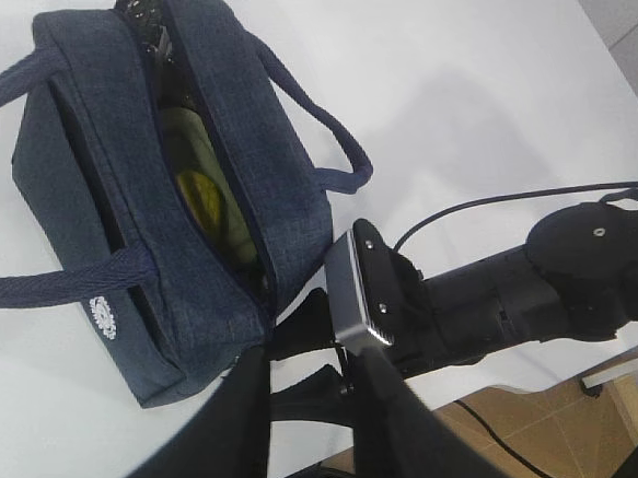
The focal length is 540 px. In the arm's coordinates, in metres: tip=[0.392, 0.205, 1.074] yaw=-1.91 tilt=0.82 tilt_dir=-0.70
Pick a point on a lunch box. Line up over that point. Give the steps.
Lunch box: at (188, 138)
Spot straight below the gripper: (153, 444)
Offset right in the image ≈ -0.009 m, after correcting for the viewing angle (in raw pixels, the point is right of the landing spot)
Offset up in the image ≈ 0.204 m
Image right, in the arm's axes = (cos(yaw), sin(yaw)) = (cos(-1.91), sin(-1.91)) = (-0.333, -0.943)
Image up, in the arm's axes = (-sin(yaw), cos(yaw)) = (0.943, -0.333)
Move = offset right × image right + offset up × image up = -0.009 × (-0.333, -0.943) + 0.204 × (0.943, -0.333) = (0.195, -0.059) m
Target = tip + move = (0.392, 0.205) + (0.195, -0.059) = (0.587, 0.146) m
Length of the move = √(0.195² + (-0.059)²) = 0.204 m
Lined up before moving (within 0.02 m)? 0.204 ≥ 0.02, so no
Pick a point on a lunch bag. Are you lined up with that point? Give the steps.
Lunch bag: at (161, 208)
Spot straight below the gripper: (153, 444)
Offset right in the image ≈ -0.028 m
Offset up in the image ≈ 0.104 m
Image right, in the arm's axes = (cos(yaw), sin(yaw)) = (cos(-1.91), sin(-1.91)) = (-0.333, -0.943)
Image up, in the arm's axes = (-sin(yaw), cos(yaw)) = (0.943, -0.333)
Move = offset right × image right + offset up × image up = -0.028 × (-0.333, -0.943) + 0.104 × (0.943, -0.333) = (0.107, -0.008) m
Target = tip + move = (0.392, 0.205) + (0.107, -0.008) = (0.499, 0.197) m
Length of the move = √(0.107² + (-0.008)²) = 0.107 m
Lined up (within 0.02 m)? 0.107 ≥ 0.02, so no
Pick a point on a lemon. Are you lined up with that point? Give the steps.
Lemon: at (204, 199)
Spot straight below the gripper: (153, 444)
Offset right in the image ≈ 0.004 m
Offset up in the image ≈ 0.151 m
Image right, in the arm's axes = (cos(yaw), sin(yaw)) = (cos(-1.91), sin(-1.91)) = (-0.333, -0.943)
Image up, in the arm's axes = (-sin(yaw), cos(yaw)) = (0.943, -0.333)
Move = offset right × image right + offset up × image up = 0.004 × (-0.333, -0.943) + 0.151 × (0.943, -0.333) = (0.141, -0.054) m
Target = tip + move = (0.392, 0.205) + (0.141, -0.054) = (0.533, 0.151) m
Length of the move = √(0.141² + (-0.054)²) = 0.151 m
Lined up (within 0.02 m)? 0.151 ≥ 0.02, so no
